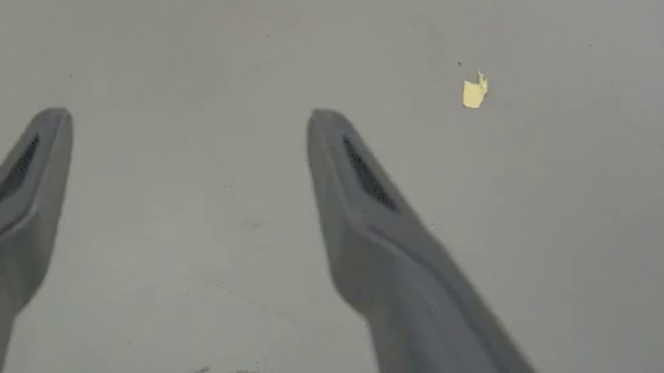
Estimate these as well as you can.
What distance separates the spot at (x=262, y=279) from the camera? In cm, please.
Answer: I'd say 48.5 cm.
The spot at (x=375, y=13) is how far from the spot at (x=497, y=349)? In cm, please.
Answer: That's roughly 60.0 cm.
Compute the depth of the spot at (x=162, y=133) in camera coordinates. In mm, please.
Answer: Roughly 539 mm from the viewpoint.
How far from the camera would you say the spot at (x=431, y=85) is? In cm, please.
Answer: Close to 60.2 cm.
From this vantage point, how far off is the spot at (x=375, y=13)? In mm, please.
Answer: Maybe 641 mm.
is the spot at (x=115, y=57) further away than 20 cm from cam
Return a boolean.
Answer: True
